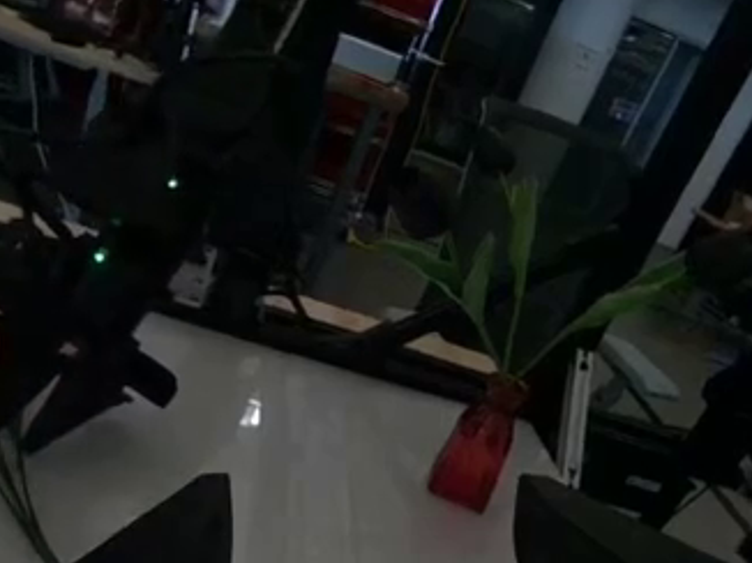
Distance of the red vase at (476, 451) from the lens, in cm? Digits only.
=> 61.9
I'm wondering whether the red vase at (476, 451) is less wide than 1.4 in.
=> Nope
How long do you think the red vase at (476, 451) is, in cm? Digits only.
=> 11.6
